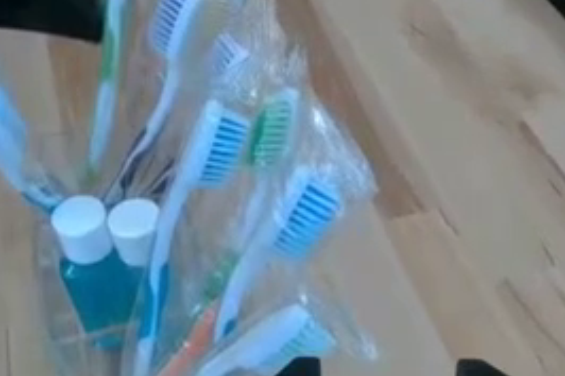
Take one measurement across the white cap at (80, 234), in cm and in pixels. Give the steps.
Actual size ≈ 2.9 cm
Endpoints: (74, 196), (86, 263)
Apparent size = √((86 - 74)² + (263 - 196)²) = 68 px
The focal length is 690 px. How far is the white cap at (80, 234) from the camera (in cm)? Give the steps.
Depth = focal length · actual size / apparent size = 690 · 2.9 / 68 = 29.4 cm
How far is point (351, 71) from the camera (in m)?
0.503
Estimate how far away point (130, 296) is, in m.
0.308
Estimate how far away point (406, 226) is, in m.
0.415
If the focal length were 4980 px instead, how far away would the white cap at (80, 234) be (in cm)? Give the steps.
Depth = focal length · actual size / apparent size = 4980 · 2.9 / 68 = 212.4 cm
